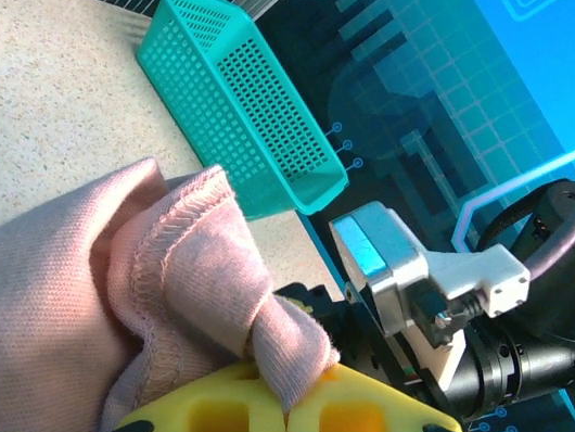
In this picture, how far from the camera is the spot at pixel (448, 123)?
68.3 centimeters.
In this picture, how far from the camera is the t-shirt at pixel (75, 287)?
7.7 centimeters.
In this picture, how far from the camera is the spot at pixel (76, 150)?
41.9 centimeters.
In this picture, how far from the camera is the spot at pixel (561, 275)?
18.3 centimeters.
